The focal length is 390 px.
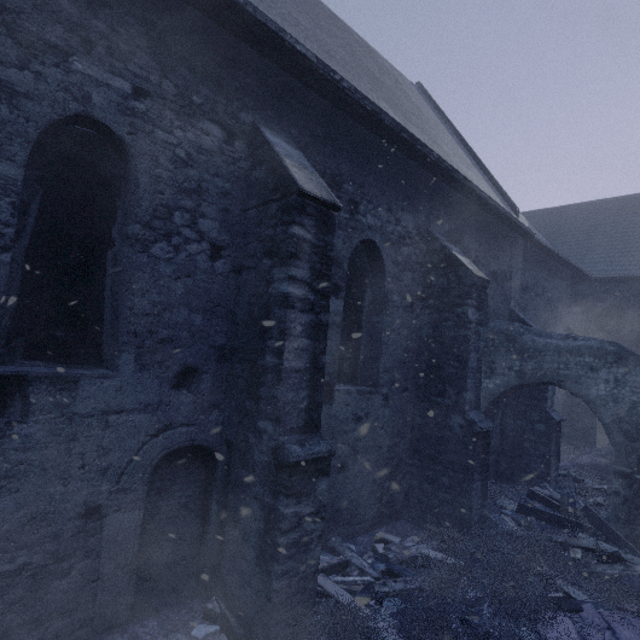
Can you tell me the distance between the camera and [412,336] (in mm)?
7815

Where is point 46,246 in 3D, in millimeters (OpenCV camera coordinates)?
(-2825, -754, 4097)

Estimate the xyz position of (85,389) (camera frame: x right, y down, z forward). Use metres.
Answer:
(-2.42, 0.72, 4.05)

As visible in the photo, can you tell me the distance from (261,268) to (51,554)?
364cm

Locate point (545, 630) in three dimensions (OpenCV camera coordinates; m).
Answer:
(2.69, 3.72, 4.48)

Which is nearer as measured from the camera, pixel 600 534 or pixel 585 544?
pixel 585 544

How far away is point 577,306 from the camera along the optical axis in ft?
56.6

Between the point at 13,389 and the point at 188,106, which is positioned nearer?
the point at 13,389

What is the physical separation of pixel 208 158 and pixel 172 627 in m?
5.52

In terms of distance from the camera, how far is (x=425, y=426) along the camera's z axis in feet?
25.0

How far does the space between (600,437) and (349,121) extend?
16.6 meters

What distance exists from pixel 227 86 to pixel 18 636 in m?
6.39

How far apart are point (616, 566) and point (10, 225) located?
930 centimetres

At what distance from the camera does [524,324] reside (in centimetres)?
1042

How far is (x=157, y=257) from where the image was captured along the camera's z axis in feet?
14.8

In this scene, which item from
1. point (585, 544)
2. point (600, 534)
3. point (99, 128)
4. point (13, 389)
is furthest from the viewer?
point (600, 534)

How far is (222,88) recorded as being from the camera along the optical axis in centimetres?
500

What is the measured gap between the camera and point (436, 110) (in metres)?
14.1

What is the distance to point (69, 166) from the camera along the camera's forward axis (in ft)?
13.8

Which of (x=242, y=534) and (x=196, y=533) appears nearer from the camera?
(x=242, y=534)

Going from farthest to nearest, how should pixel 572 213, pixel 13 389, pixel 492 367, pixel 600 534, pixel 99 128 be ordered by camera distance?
1. pixel 572 213
2. pixel 492 367
3. pixel 600 534
4. pixel 99 128
5. pixel 13 389

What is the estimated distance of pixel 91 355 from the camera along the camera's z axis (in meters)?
4.38

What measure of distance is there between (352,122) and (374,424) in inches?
209
